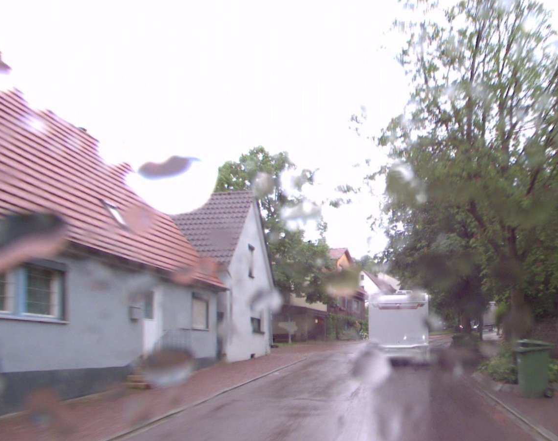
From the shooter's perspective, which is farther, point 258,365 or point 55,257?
point 258,365

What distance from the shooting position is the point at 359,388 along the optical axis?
10.7 metres

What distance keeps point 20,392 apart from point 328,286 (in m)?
27.1

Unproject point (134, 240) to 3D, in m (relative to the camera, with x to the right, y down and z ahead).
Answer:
(-3.70, 0.64, 14.17)

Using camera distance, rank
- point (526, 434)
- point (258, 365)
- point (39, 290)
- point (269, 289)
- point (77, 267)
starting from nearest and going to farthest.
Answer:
point (526, 434)
point (39, 290)
point (77, 267)
point (258, 365)
point (269, 289)

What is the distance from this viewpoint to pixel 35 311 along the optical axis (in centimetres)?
999

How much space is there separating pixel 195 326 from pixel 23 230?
23.9 ft

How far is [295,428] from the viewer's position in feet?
21.9

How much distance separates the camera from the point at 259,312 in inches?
875

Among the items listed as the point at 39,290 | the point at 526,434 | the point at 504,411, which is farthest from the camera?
the point at 39,290

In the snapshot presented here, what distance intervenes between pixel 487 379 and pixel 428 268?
41.5ft

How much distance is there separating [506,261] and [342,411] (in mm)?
6292

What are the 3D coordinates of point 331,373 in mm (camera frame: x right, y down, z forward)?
(1603, 4615, 14176)

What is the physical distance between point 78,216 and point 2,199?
2261mm

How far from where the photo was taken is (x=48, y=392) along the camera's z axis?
961 centimetres

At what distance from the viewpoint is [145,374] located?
1192 centimetres

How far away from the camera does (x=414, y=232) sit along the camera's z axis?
20.2 m

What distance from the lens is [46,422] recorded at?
8079 millimetres

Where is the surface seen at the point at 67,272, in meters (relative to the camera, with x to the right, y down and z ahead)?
(-4.10, 1.13, 10.74)

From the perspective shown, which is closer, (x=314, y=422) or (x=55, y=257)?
(x=314, y=422)

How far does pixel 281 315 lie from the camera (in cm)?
3949

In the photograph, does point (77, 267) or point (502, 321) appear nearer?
point (77, 267)

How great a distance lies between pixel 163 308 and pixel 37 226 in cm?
472
